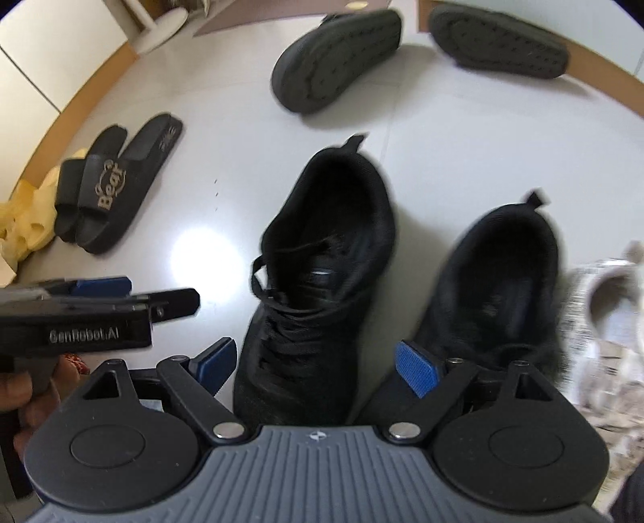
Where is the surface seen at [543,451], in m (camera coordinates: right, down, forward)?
(0.046, 0.037, 0.040)

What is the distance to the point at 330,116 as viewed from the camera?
0.389 meters

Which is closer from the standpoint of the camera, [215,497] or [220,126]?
[215,497]

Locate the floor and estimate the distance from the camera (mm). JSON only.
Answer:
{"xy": [463, 133], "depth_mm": 339}

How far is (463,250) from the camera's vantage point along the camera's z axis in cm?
19.7

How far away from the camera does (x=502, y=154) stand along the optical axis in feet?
1.043

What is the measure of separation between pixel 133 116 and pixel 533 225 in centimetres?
76.4

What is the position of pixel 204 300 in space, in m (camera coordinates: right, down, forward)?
(-0.134, 0.032, 0.330)

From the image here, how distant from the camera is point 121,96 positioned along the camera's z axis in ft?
1.964

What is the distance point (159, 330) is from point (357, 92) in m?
0.440

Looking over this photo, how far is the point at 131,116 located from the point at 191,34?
1.323 ft

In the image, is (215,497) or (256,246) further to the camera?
(256,246)

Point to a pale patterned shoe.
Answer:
(604, 306)

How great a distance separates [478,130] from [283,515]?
445 millimetres

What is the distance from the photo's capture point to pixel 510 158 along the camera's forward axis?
12.37 inches

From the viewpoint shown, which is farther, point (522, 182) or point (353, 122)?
point (353, 122)

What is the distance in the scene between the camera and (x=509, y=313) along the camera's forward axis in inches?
7.89

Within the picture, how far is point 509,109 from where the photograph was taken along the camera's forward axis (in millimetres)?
340

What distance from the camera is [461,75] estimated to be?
37.9cm
